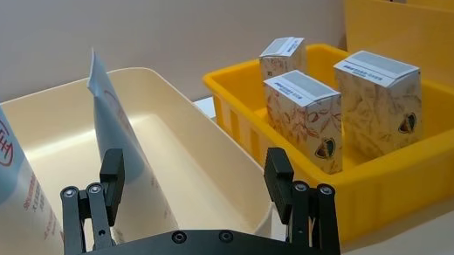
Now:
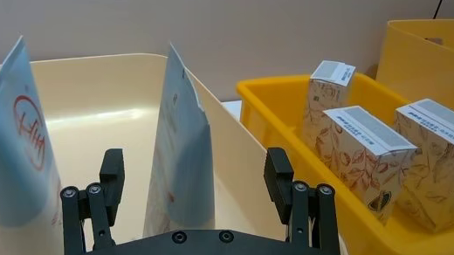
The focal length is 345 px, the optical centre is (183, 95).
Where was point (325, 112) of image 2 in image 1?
[265, 81]
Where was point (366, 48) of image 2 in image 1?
[332, 20]
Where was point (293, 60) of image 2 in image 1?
[263, 47]
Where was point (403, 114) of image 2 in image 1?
[339, 69]
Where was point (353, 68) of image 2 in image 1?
[301, 39]
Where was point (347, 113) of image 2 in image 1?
[283, 78]
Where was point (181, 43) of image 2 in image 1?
[152, 53]
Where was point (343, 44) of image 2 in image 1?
[307, 21]
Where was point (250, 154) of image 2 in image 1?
[209, 132]
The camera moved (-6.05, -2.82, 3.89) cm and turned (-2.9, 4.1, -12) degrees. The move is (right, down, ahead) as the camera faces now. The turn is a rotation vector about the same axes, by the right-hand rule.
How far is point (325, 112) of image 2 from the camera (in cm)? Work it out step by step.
Match in image 1: (265, 81)
Lens distortion: small
Corrected for the turn = (265, 81) rotated by (2.9, -4.1, 12) degrees = (243, 79)
Shift in x = 243 - 325 = -82 px
Pixels from centre = 243 - 183 = 60 px
Depth = (focal length × move right - pixels from centre × move ahead) / shift = (345 × (-6.05) - 60 × 3.89) / (-82) = (-2087.25 - 233.4) / (-82) = -2320.65 / (-82) = 28.3 cm
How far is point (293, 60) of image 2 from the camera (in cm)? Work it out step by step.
Match in image 1: (263, 47)
Lens distortion: small
Corrected for the turn = (263, 47) rotated by (2.9, -4.1, 12) degrees = (248, 45)
Shift in x = 248 - 293 = -45 px
Pixels from centre = 248 - 183 = 65 px
Depth = (focal length × move right - pixels from centre × move ahead) / shift = (345 × (-6.05) - 65 × 3.89) / (-45) = (-2087.25 - 252.85) / (-45) = -2340.1 / (-45) = 52.0 cm
